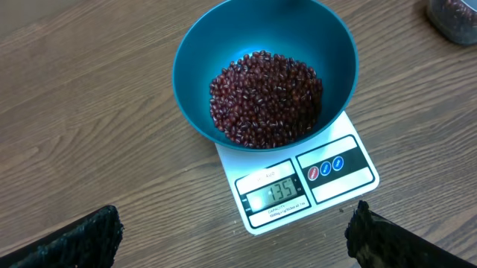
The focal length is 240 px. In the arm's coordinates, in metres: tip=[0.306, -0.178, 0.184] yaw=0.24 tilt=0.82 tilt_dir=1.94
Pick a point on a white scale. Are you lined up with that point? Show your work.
White scale: pixel (288, 182)
Spot straight below the gripper: (261, 223)
Error right in the picture ≈ 0.031 m
Error up in the picture ≈ 0.042 m
Picture right, in the arm's axes = (cos(yaw), sin(yaw)) = (cos(0.24), sin(0.24)) = (0.971, 0.238)
Picture up, in the arm's axes = (-sin(yaw), cos(yaw)) = (-0.238, 0.971)
Move = error right · picture right + error up · picture up = 0.031 · (0.971, 0.238) + 0.042 · (-0.238, 0.971) = (0.020, 0.048) m
Target = tip + move = (0.306, -0.178) + (0.020, 0.048) = (0.326, -0.130) m
Distance to move = √(0.020² + 0.048²) = 0.052 m
Lined up (within 0.02 m)? 0.052 ≥ 0.02, so no
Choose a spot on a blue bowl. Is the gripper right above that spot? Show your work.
Blue bowl: pixel (294, 28)
Spot straight below the gripper: (261, 223)
Error right in the picture ≈ 0.043 m
Error up in the picture ≈ 0.202 m
Picture right, in the arm's axes = (cos(yaw), sin(yaw)) = (cos(0.24), sin(0.24)) = (0.971, 0.238)
Picture up, in the arm's axes = (-sin(yaw), cos(yaw)) = (-0.238, 0.971)
Move = error right · picture right + error up · picture up = 0.043 · (0.971, 0.238) + 0.202 · (-0.238, 0.971) = (-0.006, 0.206) m
Target = tip + move = (0.306, -0.178) + (-0.006, 0.206) = (0.300, 0.028) m
Distance to move = √((-0.006)² + 0.206²) = 0.206 m
Lined up (within 0.02 m)? 0.206 ≥ 0.02, so no
